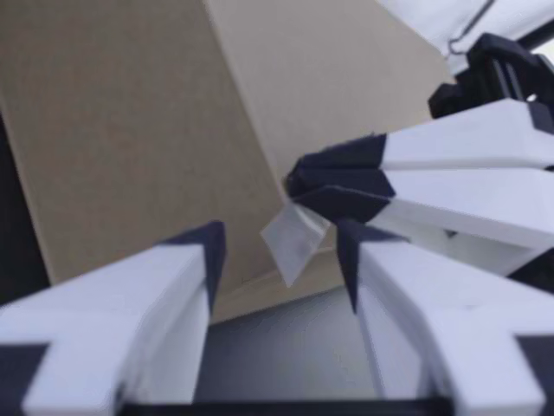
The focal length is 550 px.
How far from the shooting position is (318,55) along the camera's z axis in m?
0.260

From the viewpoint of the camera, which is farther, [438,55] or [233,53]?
[438,55]

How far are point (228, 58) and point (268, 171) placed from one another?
4.2cm

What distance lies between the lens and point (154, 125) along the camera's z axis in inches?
8.08

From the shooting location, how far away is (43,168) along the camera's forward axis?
235 mm

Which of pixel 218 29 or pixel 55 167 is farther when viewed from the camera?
pixel 55 167

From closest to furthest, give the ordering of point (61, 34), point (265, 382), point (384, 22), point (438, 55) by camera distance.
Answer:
1. point (61, 34)
2. point (265, 382)
3. point (384, 22)
4. point (438, 55)

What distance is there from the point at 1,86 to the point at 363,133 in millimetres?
166

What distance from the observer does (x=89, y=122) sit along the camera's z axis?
0.221 metres

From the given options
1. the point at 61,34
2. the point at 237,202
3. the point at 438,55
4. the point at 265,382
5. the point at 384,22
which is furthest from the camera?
the point at 438,55

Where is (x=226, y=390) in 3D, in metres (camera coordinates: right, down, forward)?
(-0.036, 0.098, 0.293)

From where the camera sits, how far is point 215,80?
0.191 m

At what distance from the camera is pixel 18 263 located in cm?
22.7

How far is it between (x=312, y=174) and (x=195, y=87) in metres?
0.059

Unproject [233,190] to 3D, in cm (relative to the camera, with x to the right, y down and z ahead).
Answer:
(-2.1, -0.5, 18.9)

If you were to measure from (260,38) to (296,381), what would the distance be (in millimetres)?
216

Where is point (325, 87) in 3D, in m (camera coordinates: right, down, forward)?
(0.014, -0.053, 0.249)

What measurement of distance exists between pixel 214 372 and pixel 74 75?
0.535ft

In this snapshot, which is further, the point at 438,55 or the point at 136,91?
the point at 438,55

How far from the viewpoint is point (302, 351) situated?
14.18 inches

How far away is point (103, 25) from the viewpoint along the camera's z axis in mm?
216

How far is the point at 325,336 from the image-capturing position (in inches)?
15.35

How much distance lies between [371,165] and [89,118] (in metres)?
0.122
